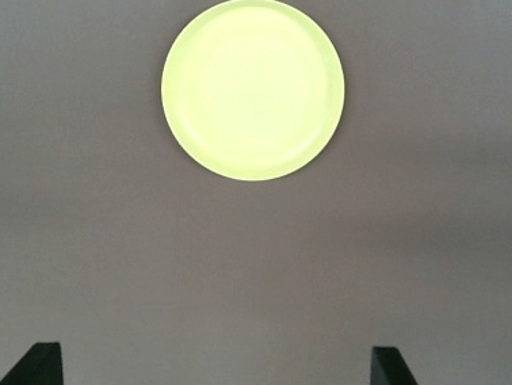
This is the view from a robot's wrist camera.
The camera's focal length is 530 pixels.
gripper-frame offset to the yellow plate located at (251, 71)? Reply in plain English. Looks like 0.3in right, 4.5in up and 15.2in forward.
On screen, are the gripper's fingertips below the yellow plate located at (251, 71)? Yes.
